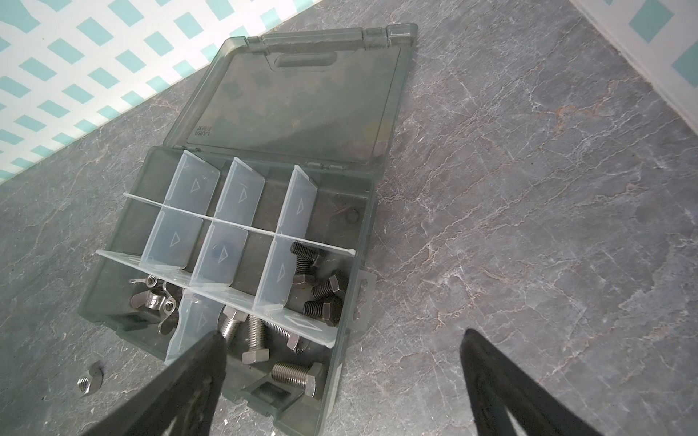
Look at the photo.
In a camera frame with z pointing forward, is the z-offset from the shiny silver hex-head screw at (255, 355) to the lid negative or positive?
Positive

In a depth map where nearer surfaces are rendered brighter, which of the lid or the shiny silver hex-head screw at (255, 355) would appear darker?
The lid

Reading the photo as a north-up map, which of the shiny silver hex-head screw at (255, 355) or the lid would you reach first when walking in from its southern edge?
The shiny silver hex-head screw

